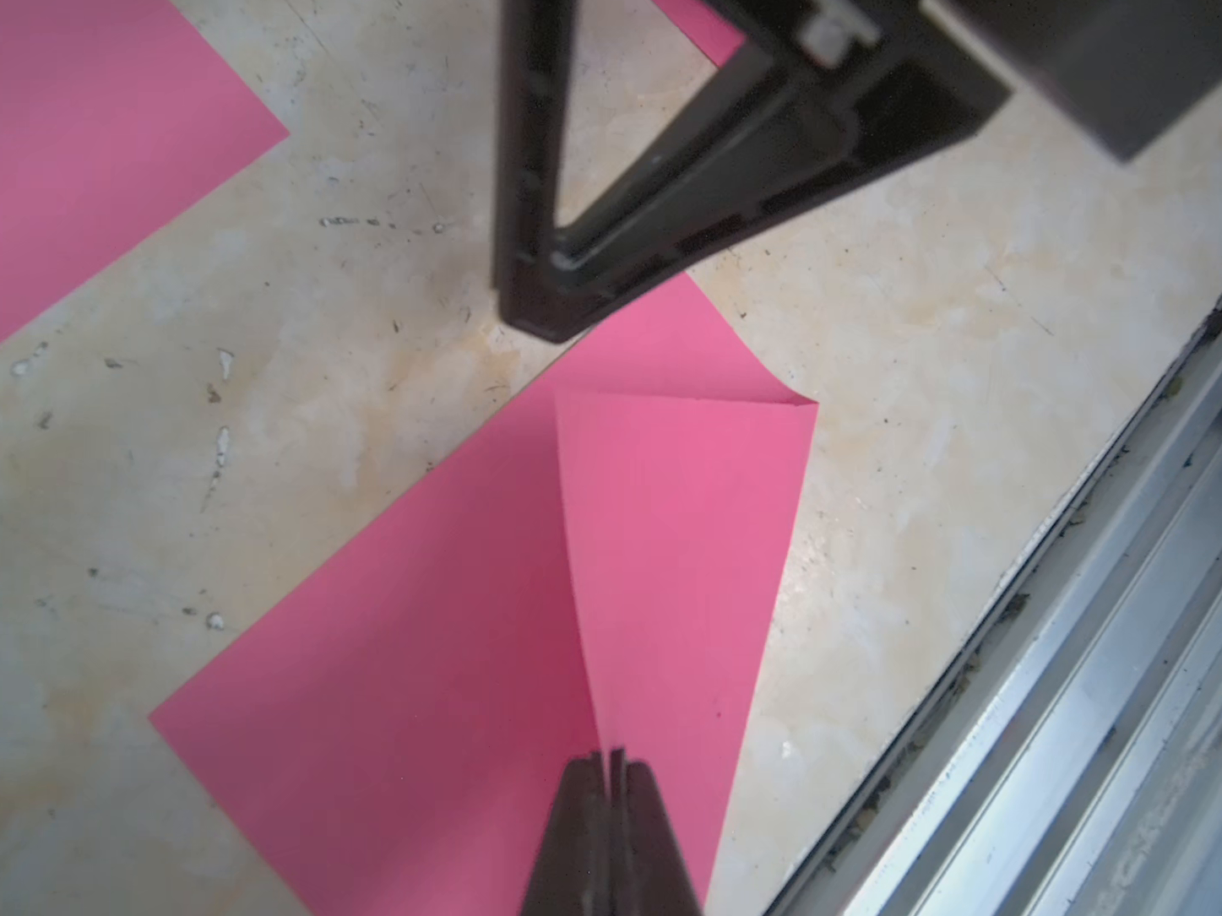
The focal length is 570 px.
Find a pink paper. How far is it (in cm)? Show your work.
Location: (387, 722)
Edges: (413, 487), (718, 838)
Size in pixels = sqrt((718 - 413)^2 + (838 - 487)^2) = 465 px
True size: about 12.5 cm
Distance from the camera = focal length * true size / size in pixels = 570 * 12.5 / 465 = 15.3 cm
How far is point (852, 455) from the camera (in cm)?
18.5
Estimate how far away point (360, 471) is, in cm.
15.4
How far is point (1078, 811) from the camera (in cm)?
18.1
